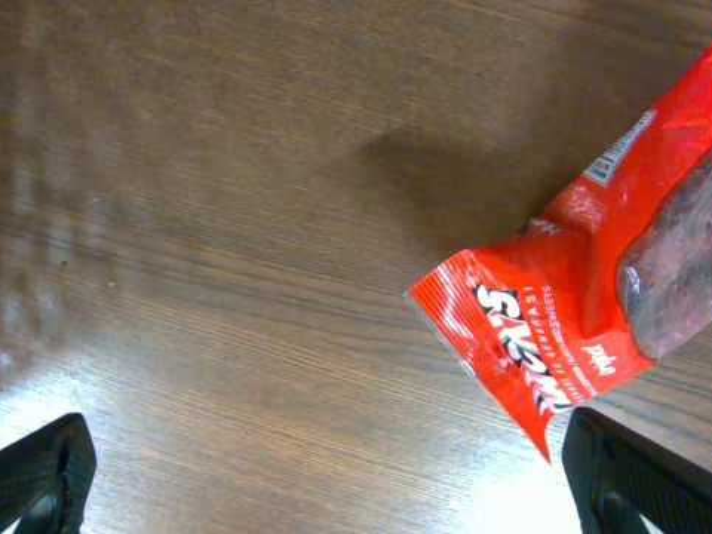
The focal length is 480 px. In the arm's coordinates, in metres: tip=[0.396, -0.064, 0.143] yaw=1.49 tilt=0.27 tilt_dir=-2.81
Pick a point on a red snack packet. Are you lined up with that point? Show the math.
Red snack packet: pixel (559, 309)
Going straight down, the gripper lands at: (363, 273)
Gap right in the image ≈ 0.077 m
Gap up in the image ≈ 0.001 m
Image right, in the arm's axes = (cos(yaw), sin(yaw)) = (cos(1.49), sin(1.49)) = (0.081, 0.997)
Image up, in the arm's axes = (-sin(yaw), cos(yaw)) = (-0.997, 0.081)
Move = gap right · image right + gap up · image up = 0.077 · (0.081, 0.997) + 0.001 · (-0.997, 0.081) = (0.005, 0.077) m
Target = tip + move = (0.396, -0.064) + (0.005, 0.077) = (0.401, 0.013) m
Distance to move = √(0.005² + 0.077²) = 0.077 m
Lined up (within 0.02 m)? 0.077 ≥ 0.02, so no
